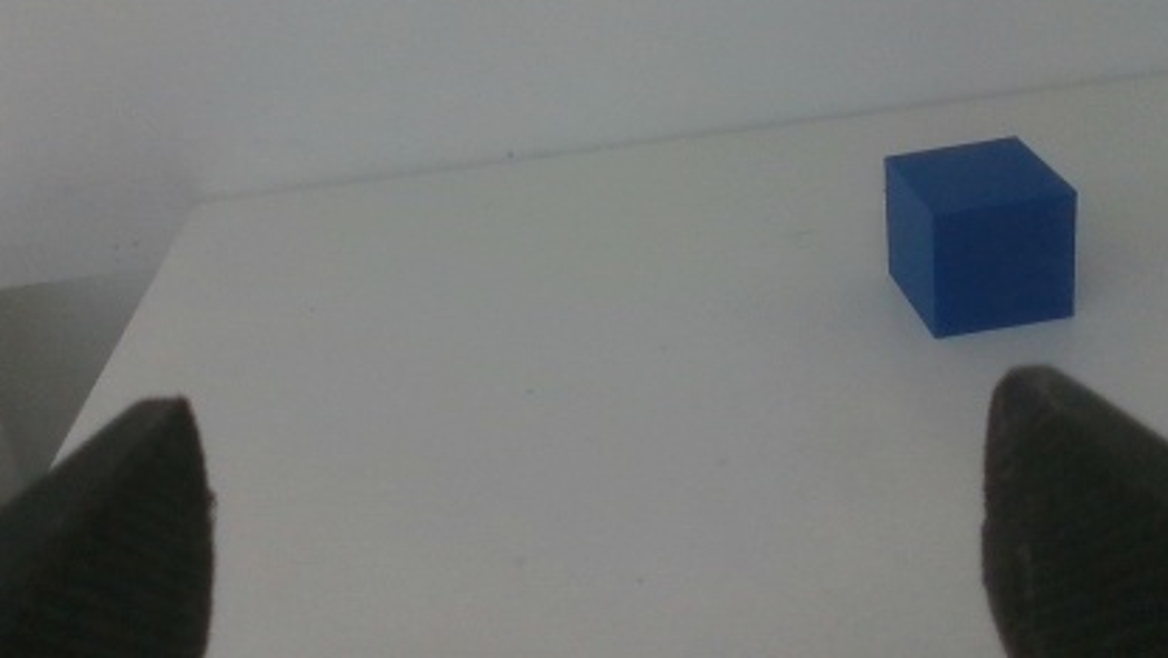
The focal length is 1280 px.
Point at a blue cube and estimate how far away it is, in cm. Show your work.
Position in the image: (977, 196)
Opposite edges: (890, 250), (1074, 222)
Span in the image = √((1074 - 890)² + (250 - 222)²) = 186 px
Actual span ≈ 6.3 cm
Distance = focal length × actual span / span in the image = 1280 × 6.3 / 186 = 43.4 cm
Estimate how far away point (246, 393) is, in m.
0.469
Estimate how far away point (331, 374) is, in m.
0.473
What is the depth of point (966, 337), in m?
0.440
